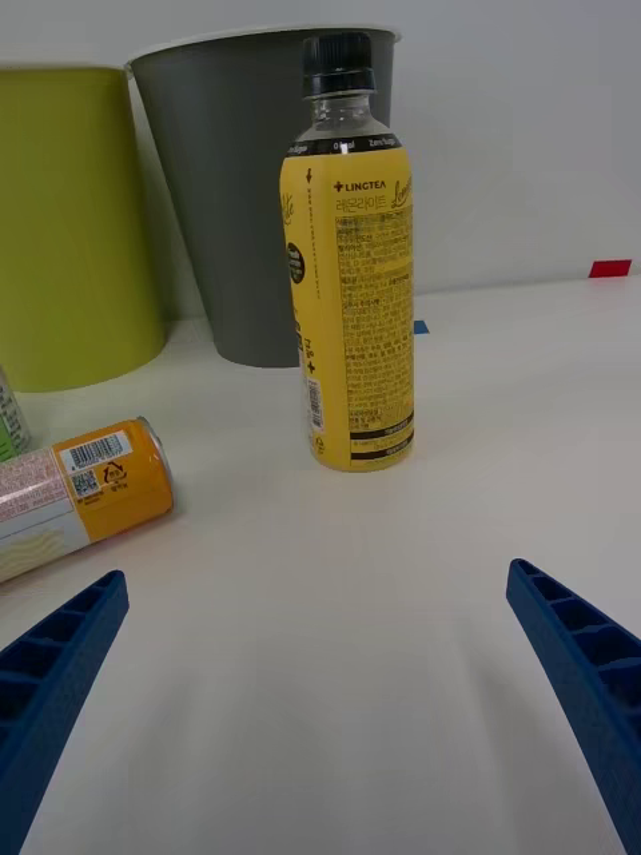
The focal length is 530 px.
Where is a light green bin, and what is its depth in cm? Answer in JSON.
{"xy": [67, 227], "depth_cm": 38.6}
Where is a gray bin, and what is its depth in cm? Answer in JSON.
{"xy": [239, 199], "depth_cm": 36.6}
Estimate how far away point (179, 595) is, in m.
0.230
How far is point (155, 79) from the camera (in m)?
0.341
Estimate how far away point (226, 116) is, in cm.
33.4
